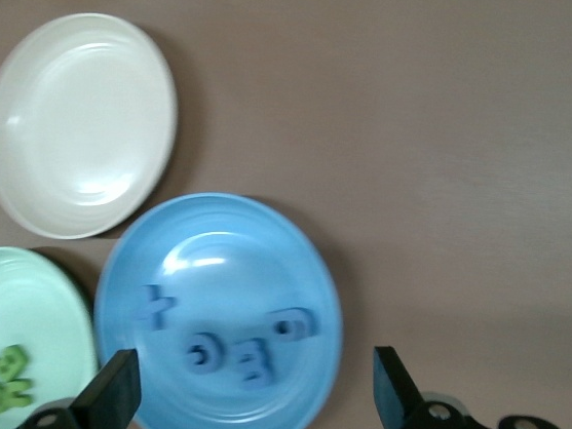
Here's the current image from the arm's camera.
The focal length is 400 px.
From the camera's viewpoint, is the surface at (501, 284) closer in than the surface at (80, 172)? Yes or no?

Yes.

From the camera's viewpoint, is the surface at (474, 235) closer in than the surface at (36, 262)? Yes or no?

Yes.

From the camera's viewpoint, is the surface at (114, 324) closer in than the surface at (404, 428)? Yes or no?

No.

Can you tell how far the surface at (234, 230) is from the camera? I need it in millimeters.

About 316 millimeters from the camera.

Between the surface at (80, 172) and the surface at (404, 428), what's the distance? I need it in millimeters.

355 millimeters

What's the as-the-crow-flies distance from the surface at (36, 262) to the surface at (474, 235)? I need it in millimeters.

approx 369 millimeters

